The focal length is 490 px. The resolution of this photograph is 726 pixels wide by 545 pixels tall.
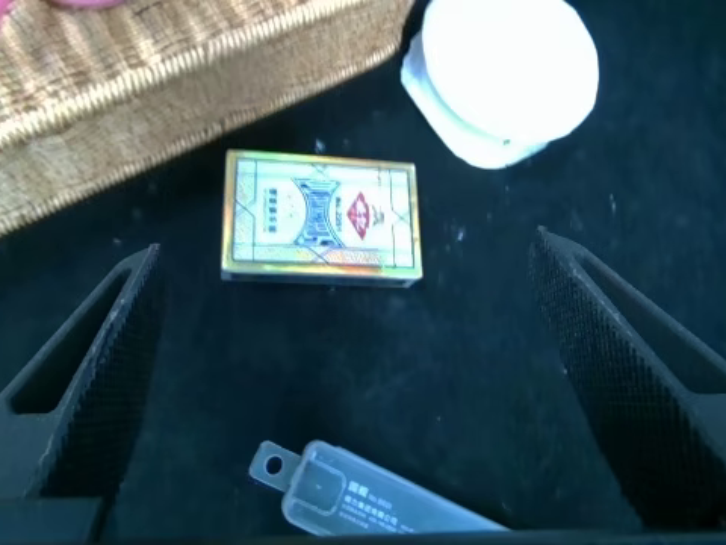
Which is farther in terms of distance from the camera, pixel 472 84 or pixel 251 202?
pixel 472 84

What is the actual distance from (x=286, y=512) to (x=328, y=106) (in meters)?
0.21

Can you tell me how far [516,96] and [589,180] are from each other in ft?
0.25

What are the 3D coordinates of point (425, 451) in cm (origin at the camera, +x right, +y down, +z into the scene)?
(2.9, 8.4, 23.4)

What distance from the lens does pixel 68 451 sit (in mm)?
67

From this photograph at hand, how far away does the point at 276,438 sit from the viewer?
21.9 centimetres

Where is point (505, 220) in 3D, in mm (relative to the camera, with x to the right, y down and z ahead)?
(78, -29, 280)

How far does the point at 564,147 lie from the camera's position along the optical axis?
0.995 feet

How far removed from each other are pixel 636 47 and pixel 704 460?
0.34 m

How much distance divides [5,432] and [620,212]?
31.3 cm

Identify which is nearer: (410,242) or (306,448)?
(306,448)

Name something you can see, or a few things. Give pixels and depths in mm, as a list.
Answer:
- flat beige box (321, 220): 235 mm

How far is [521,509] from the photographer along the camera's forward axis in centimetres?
23.7

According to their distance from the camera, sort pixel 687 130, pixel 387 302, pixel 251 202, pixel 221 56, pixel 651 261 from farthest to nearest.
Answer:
1. pixel 687 130
2. pixel 651 261
3. pixel 387 302
4. pixel 251 202
5. pixel 221 56

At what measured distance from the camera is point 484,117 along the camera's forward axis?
0.840 ft

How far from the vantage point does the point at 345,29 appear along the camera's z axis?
0.24 m

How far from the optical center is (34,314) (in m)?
0.21

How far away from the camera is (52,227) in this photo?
0.720ft
